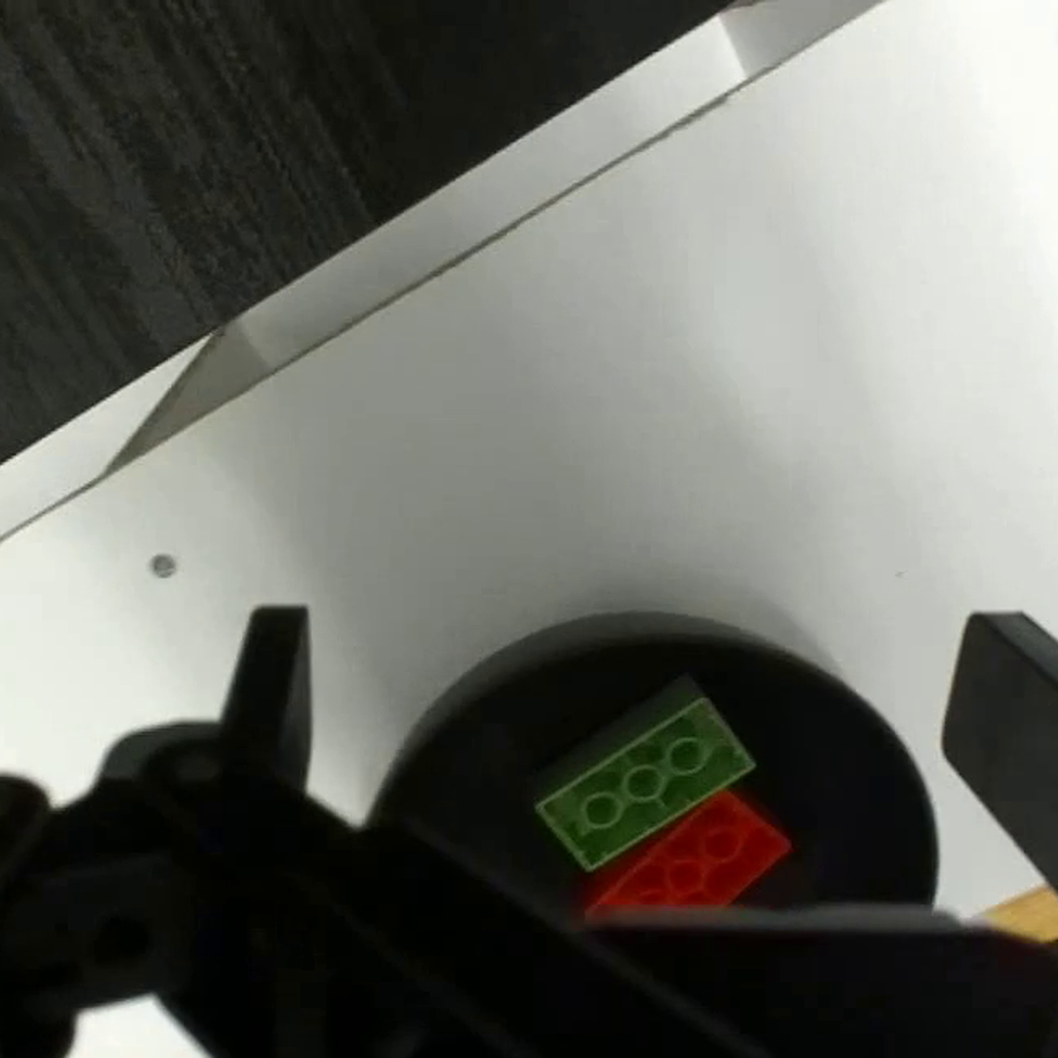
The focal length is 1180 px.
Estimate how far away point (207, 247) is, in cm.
121.1
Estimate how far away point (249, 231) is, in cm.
120.5
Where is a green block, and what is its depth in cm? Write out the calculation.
Position in the image: (672, 748)
Opposite edges: (555, 832), (723, 720)
Apparent size = √((723 - 555)² + (832 - 720)²) = 202 px
True size ≈ 6.6 cm
Distance = focal length · true size / apparent size = 1180 · 6.6 / 202 = 38.6 cm
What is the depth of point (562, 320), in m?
0.36
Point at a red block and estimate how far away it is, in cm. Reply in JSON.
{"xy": [701, 861], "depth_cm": 39.9}
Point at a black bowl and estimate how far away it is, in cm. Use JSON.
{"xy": [831, 785], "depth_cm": 37.0}
